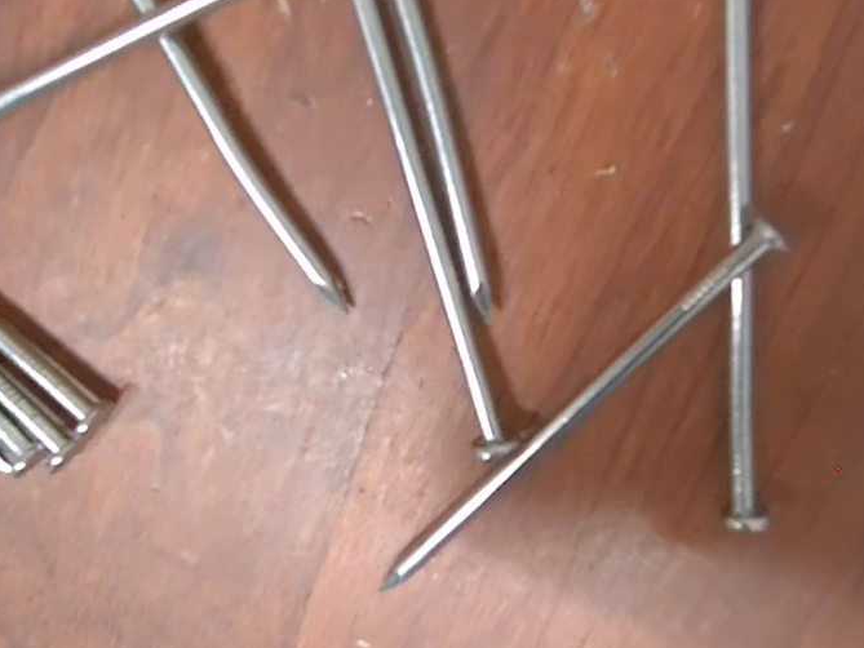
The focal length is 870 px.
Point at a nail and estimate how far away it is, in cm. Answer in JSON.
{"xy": [763, 240], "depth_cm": 10.2}
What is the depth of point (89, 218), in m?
0.119
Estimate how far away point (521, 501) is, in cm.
12.3
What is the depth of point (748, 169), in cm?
10.4
